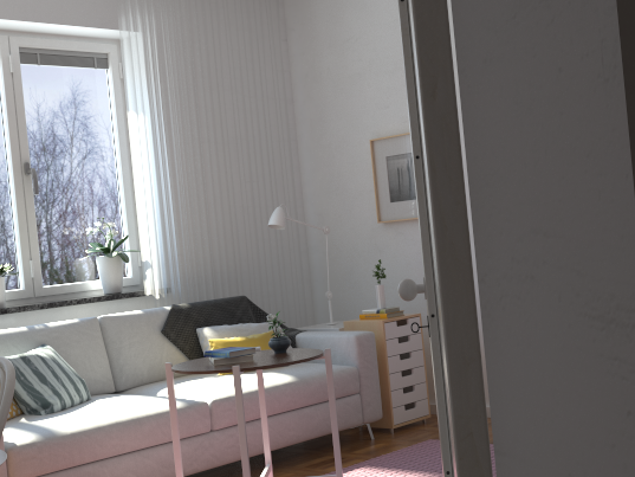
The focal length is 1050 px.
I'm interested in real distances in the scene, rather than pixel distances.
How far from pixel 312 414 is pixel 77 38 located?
2604 millimetres

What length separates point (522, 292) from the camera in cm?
57

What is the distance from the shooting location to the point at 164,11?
6220 mm

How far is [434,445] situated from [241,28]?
2.91 m

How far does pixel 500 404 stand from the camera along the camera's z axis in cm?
59

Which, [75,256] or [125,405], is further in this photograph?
[75,256]

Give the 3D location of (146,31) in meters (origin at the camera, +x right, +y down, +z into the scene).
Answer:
(-0.99, -1.20, 6.11)

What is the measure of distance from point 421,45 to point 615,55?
0.12m

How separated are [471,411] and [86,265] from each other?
5.70 meters

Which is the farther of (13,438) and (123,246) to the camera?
(123,246)

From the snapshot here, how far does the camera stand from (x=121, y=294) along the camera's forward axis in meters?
5.92

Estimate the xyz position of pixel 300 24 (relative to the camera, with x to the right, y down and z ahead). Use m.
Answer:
(-0.11, -1.42, 6.98)

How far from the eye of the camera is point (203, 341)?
18.9 ft

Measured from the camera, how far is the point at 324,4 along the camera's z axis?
682 cm

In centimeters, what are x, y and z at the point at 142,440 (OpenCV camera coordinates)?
(-77, 89, 461)

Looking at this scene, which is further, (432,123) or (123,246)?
(123,246)

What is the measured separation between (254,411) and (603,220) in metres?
4.66

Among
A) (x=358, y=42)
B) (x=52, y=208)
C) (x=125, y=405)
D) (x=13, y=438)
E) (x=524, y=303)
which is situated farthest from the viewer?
(x=358, y=42)

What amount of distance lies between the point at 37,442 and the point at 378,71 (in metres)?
3.31

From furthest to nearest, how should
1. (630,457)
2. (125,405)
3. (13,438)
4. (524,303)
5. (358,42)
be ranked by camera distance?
(358,42), (125,405), (13,438), (524,303), (630,457)

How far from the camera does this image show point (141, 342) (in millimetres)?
5559

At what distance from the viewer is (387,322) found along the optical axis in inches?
247

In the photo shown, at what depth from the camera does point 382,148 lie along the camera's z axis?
256 inches
